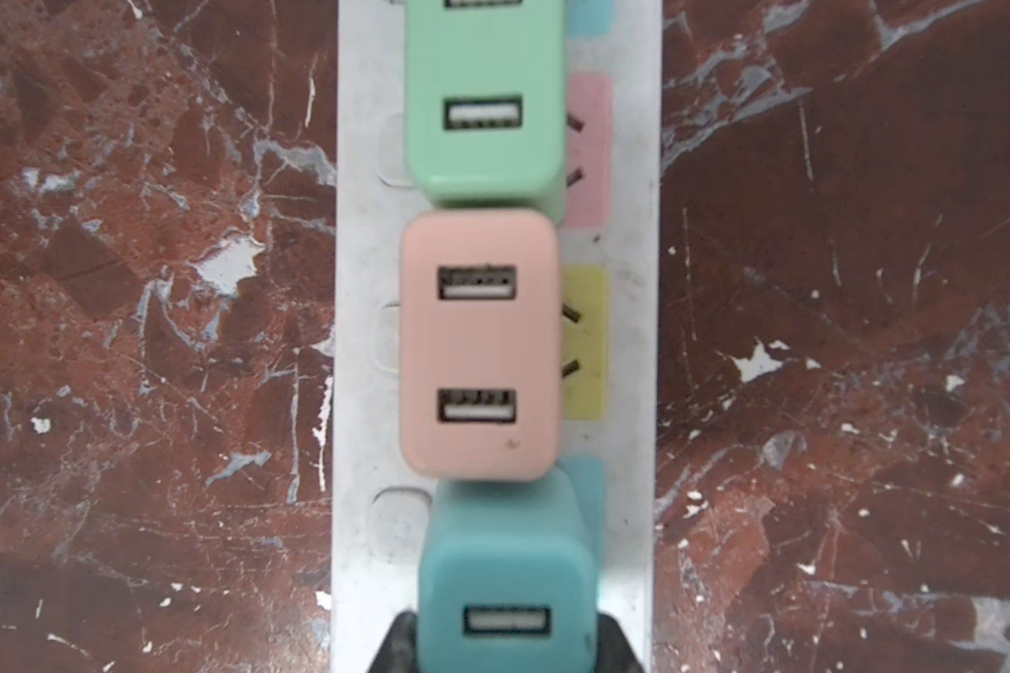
Input: If the gripper always grabs whichever remaining object is closest to the camera, would it grab the pink plug @ x=479, y=343 earlier than the white power strip @ x=364, y=250?
Output: yes
Input: With a gradient filter shading the upper part of the frame, which of the teal plug @ x=502, y=558 or the pink plug @ x=479, y=343 receives heavier shading?
Output: the pink plug
Input: If a second camera were placed far out along the first camera's view direction, facing back at it, which object would it see as more distant, the teal plug @ x=502, y=558 or the white power strip @ x=364, y=250?
Output: the teal plug
Input: If a waterline drawn on the image rose steadily from its bottom edge, which of the teal plug @ x=502, y=558 or the white power strip @ x=364, y=250 would it reach last?
Output: the white power strip
